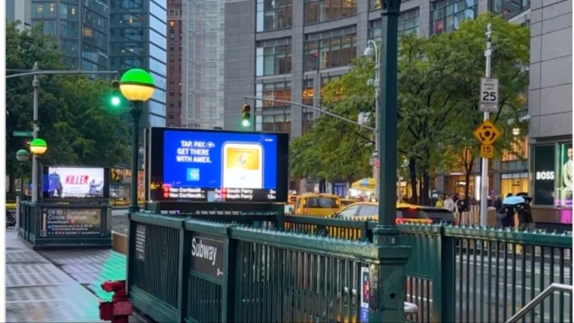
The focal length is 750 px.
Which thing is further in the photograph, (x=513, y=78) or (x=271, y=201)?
(x=513, y=78)

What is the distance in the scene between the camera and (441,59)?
105ft

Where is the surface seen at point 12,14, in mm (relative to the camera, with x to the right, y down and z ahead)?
(-27458, -14682, 74938)

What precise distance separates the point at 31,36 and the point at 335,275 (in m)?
46.8

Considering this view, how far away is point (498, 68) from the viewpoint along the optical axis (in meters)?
32.3

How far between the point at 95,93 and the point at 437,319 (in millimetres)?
54702

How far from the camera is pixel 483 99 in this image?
2158 cm

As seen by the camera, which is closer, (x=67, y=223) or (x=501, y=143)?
(x=67, y=223)

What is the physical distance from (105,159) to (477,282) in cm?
5404

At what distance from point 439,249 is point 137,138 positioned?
5.00 m

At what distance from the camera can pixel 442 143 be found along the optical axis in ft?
106

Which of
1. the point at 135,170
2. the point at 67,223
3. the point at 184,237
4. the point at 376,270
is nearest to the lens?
the point at 376,270

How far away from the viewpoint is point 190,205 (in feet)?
36.6

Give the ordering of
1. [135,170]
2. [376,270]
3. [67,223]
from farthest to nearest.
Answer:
1. [67,223]
2. [135,170]
3. [376,270]

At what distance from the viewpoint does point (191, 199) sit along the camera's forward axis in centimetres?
1111

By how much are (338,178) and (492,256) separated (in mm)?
61361

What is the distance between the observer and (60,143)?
46562 millimetres

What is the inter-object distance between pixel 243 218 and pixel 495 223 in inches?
864

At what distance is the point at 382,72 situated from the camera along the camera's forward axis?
4754 mm

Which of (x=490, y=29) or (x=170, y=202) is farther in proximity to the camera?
(x=490, y=29)

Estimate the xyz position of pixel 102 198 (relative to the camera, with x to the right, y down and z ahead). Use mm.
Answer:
(-5284, 1061, 21500)

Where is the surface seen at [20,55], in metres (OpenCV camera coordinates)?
(-16.58, -6.58, 46.66)

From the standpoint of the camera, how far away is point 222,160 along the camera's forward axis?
1117 cm
